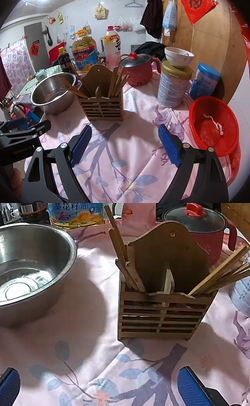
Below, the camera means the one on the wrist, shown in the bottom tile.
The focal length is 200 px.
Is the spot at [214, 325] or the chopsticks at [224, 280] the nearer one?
the chopsticks at [224, 280]
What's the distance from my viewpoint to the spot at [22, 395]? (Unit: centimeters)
26.1 cm
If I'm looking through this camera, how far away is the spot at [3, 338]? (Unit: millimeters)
319 mm
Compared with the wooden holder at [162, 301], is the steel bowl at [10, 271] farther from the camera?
yes
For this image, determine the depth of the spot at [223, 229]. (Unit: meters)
0.409 m
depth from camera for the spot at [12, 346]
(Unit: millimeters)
314 mm
